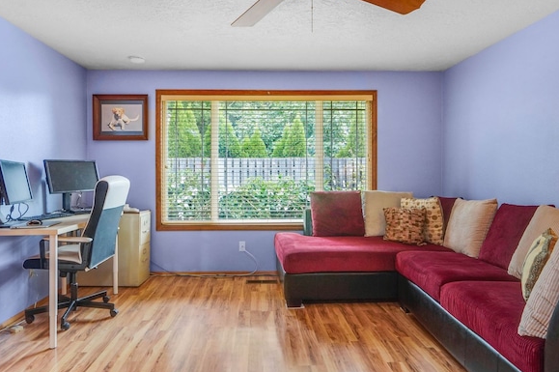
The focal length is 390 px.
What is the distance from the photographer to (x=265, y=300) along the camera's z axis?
366 cm

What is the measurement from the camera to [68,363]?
2415 millimetres

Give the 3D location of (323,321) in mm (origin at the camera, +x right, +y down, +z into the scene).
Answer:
(358, 1093, 3157)

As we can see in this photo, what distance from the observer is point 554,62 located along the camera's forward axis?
298 cm

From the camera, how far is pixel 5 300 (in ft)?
9.92

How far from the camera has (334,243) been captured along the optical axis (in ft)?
12.4

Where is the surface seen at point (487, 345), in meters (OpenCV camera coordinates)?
(1.07, 0.82, 2.03)

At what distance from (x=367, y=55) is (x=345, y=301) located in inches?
98.7

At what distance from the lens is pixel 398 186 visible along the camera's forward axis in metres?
4.75

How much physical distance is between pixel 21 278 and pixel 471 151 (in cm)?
448

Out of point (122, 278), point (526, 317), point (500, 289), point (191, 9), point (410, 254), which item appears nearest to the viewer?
point (526, 317)

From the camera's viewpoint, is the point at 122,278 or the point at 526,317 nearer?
the point at 526,317

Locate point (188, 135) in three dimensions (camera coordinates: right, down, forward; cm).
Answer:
(-110, -61, 466)

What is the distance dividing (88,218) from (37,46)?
5.62ft

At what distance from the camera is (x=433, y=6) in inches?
113

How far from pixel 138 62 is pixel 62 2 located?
4.77 feet

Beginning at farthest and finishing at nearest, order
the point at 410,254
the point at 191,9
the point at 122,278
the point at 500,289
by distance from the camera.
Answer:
1. the point at 122,278
2. the point at 410,254
3. the point at 191,9
4. the point at 500,289

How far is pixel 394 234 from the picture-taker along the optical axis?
3.92 m

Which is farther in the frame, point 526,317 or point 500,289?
point 500,289

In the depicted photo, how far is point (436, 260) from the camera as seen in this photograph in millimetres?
3139

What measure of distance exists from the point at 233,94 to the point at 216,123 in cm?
40

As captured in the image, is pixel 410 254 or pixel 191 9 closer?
pixel 191 9

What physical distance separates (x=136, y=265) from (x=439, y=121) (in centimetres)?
391
